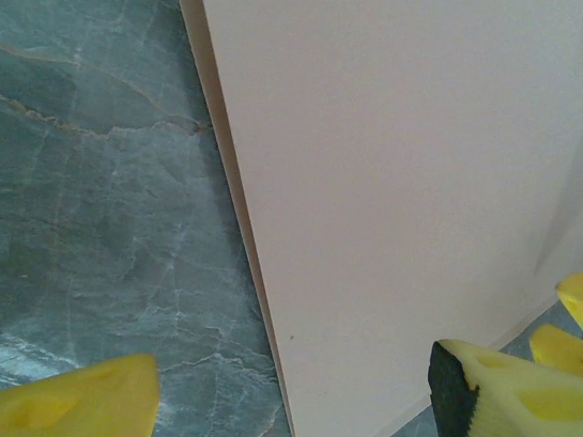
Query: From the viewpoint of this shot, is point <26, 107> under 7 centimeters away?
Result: no
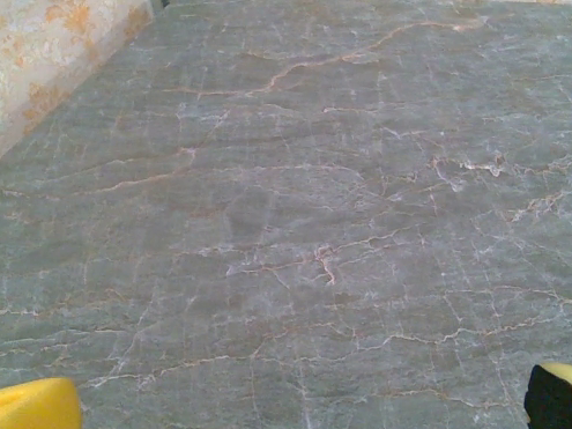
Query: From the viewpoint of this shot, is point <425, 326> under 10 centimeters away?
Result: no
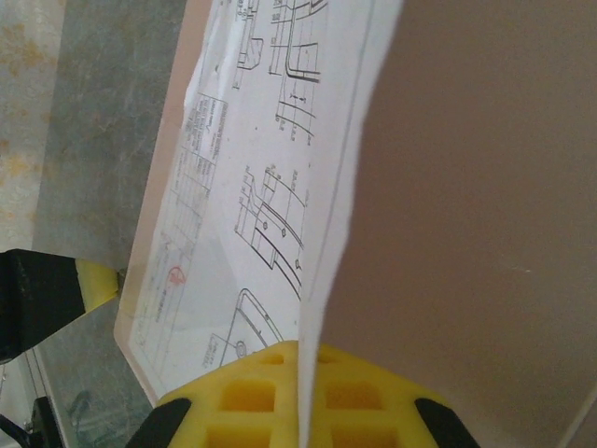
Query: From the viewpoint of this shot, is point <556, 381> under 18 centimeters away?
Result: yes
